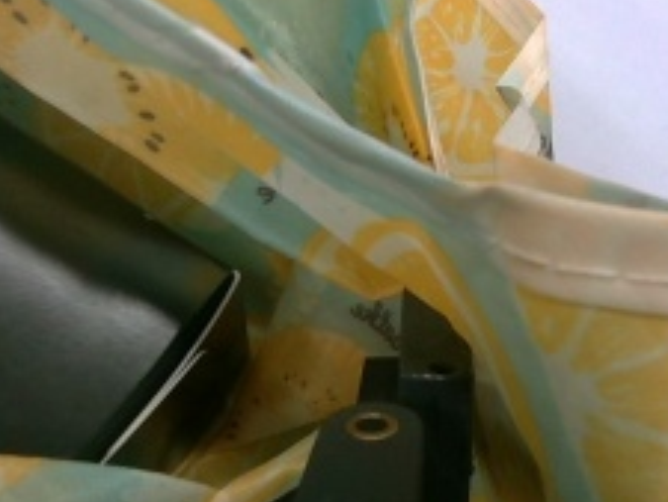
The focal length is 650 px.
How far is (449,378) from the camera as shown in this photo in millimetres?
81

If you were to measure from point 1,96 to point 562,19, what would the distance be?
176 millimetres

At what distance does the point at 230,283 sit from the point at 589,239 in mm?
53

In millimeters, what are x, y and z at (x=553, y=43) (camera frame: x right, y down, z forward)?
(73, -69, 209)

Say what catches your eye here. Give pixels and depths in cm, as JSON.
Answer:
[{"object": "stitched cream hem", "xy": [592, 262], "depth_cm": 5.7}]

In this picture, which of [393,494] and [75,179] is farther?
[75,179]

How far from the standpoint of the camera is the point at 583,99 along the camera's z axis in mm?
202

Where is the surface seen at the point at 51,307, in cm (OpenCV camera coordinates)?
(-4.3, 0.9, 10.7)

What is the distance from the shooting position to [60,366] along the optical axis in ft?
0.339

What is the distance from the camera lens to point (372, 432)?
0.074 metres

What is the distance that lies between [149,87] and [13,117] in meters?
0.025

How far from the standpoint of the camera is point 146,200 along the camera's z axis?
97 millimetres

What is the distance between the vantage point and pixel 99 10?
89 mm

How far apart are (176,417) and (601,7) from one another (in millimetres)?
201

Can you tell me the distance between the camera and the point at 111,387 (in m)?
0.102

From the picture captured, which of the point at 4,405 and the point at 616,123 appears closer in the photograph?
the point at 4,405

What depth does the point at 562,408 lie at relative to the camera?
0.199 ft

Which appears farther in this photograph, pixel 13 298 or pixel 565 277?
pixel 13 298
